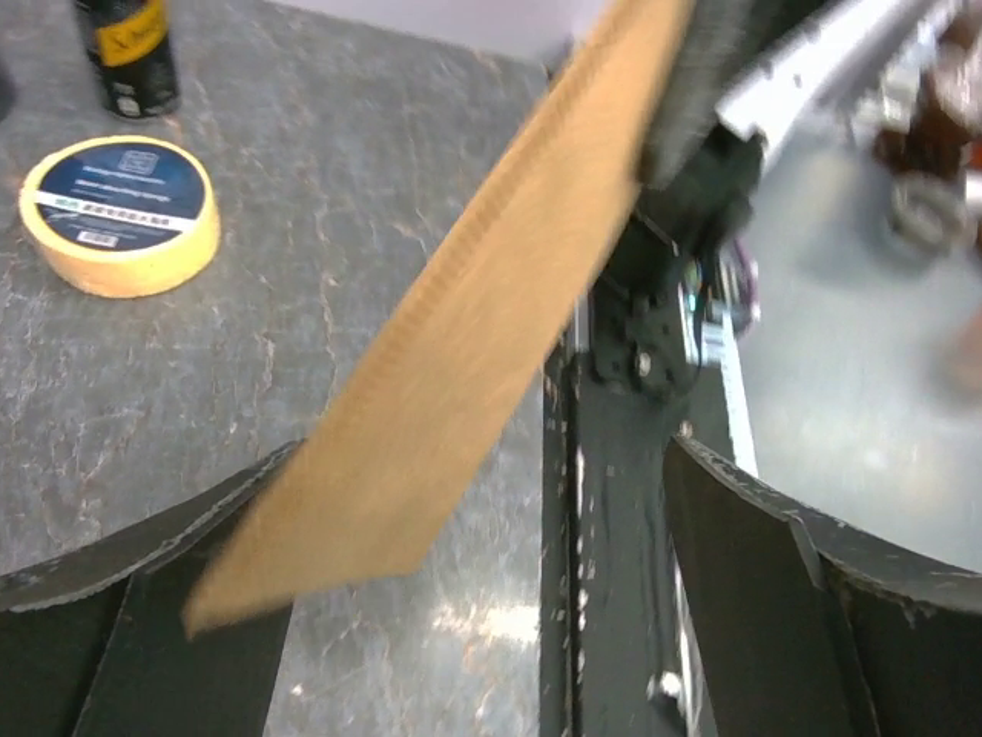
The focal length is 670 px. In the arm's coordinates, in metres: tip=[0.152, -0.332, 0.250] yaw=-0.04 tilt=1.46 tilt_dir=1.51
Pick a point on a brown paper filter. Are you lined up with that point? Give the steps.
Brown paper filter: pixel (534, 203)
Spot straight below the gripper: (406, 651)
Offset right in the image ~ -0.005 m (as if seen from straight overhead; perspective puts the point's pixel right of the landing spot)
Offset up in the image ~ 0.013 m
Image right, in the arm's axes = (cos(yaw), sin(yaw)) = (cos(-0.04), sin(-0.04)) = (0.999, -0.040)
Image up, in the arm's axes = (-sin(yaw), cos(yaw)) = (0.040, 0.999)
Move = offset right * image right + offset up * image up = -0.005 * (0.999, -0.040) + 0.013 * (0.040, 0.999) = (-0.004, 0.013) m
Target = tip + move = (0.152, -0.332) + (-0.004, 0.013) = (0.148, -0.319) m
Length of the move = sqrt((-0.004)**2 + 0.013**2) = 0.014 m
Lined up (within 0.02 m)? 0.014 < 0.02, so yes
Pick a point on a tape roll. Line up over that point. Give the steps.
Tape roll: pixel (115, 198)
Spot straight below the gripper: (406, 651)
Offset right in the image ~ -0.199 m
Offset up in the image ~ 0.243 m
Image right, in the arm's axes = (cos(yaw), sin(yaw)) = (cos(-0.04), sin(-0.04)) = (0.999, -0.040)
Image up, in the arm's axes = (-sin(yaw), cos(yaw)) = (0.040, 0.999)
Move = offset right * image right + offset up * image up = -0.199 * (0.999, -0.040) + 0.243 * (0.040, 0.999) = (-0.189, 0.251) m
Target = tip + move = (0.152, -0.332) + (-0.189, 0.251) = (-0.037, -0.081) m
Length of the move = sqrt((-0.189)**2 + 0.251**2) = 0.314 m
Already lined up (within 0.02 m)? 0.314 >= 0.02, so no
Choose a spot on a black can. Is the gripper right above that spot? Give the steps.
Black can: pixel (132, 37)
Spot straight below the gripper: (406, 651)
Offset right in the image ~ -0.212 m
Offset up in the image ~ 0.354 m
Image right, in the arm's axes = (cos(yaw), sin(yaw)) = (cos(-0.04), sin(-0.04)) = (0.999, -0.040)
Image up, in the arm's axes = (-sin(yaw), cos(yaw)) = (0.040, 0.999)
Move = offset right * image right + offset up * image up = -0.212 * (0.999, -0.040) + 0.354 * (0.040, 0.999) = (-0.198, 0.362) m
Target = tip + move = (0.152, -0.332) + (-0.198, 0.362) = (-0.046, 0.030) m
Length of the move = sqrt((-0.198)**2 + 0.362**2) = 0.413 m
Lined up (within 0.02 m)? 0.413 >= 0.02, so no
